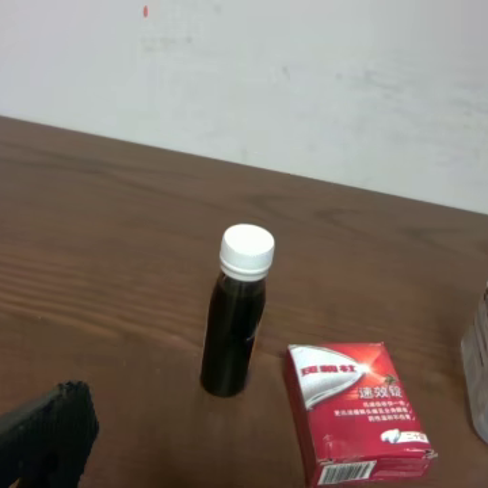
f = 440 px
Is the red carton located at (363,441) neither right of the centre nor in the exact middle of the photo? Answer in JSON. Answer: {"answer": "no"}
Which way should the red carton located at (363,441) slide to reach the nearer side edge of the photo, left or right? Answer in JSON. Answer: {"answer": "right"}
